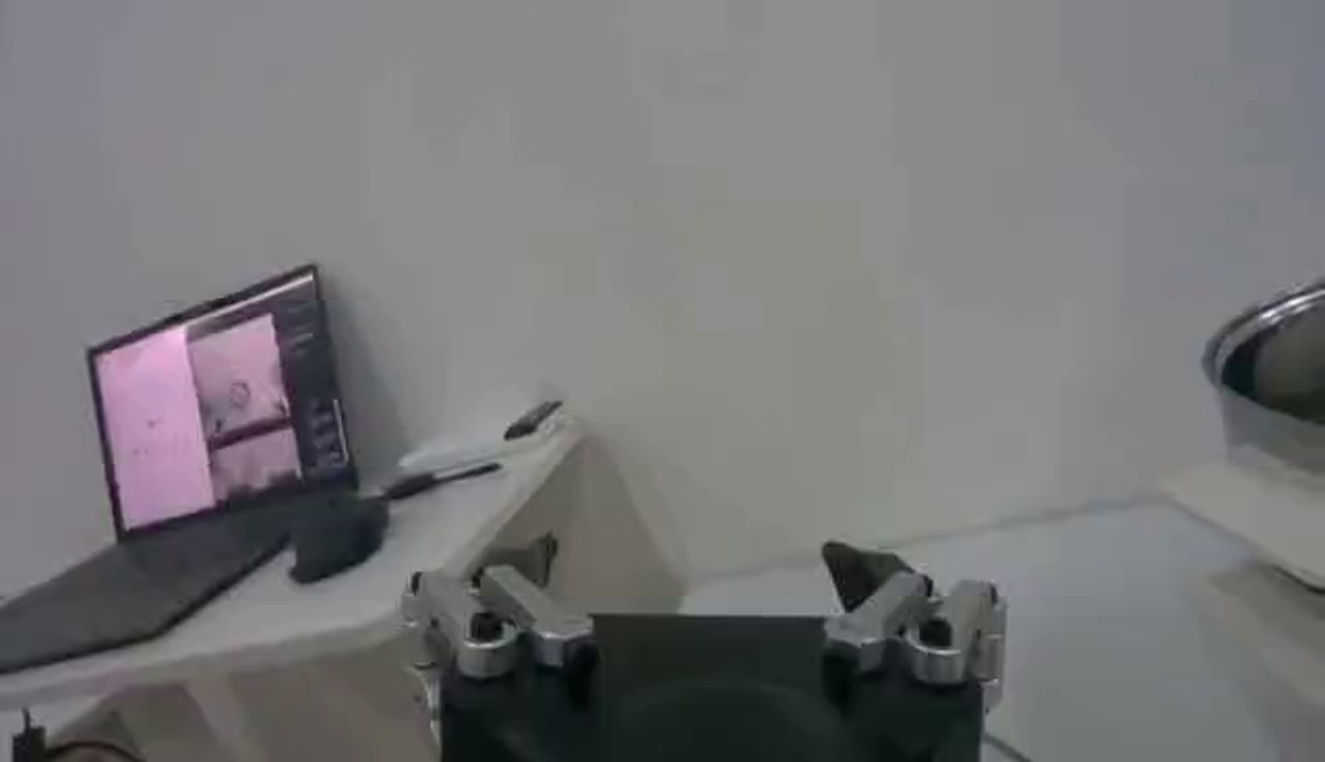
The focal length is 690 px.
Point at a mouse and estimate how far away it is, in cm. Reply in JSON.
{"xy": [338, 535], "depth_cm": 52.3}
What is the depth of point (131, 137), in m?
0.787
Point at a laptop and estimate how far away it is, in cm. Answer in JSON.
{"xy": [228, 458], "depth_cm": 78.1}
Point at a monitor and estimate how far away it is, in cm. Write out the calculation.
Position in the image: (214, 384)
Endpoints: (196, 308), (239, 504)
Size in pixels = √((239 − 196)² + (504 − 308)²) = 201 px
Actual size ≈ 23.8 cm
Distance = focal length × actual size ÷ size in pixels = 690 × 23.8 ÷ 201 = 81.7 cm
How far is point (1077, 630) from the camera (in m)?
0.493
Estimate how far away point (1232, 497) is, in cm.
26.9
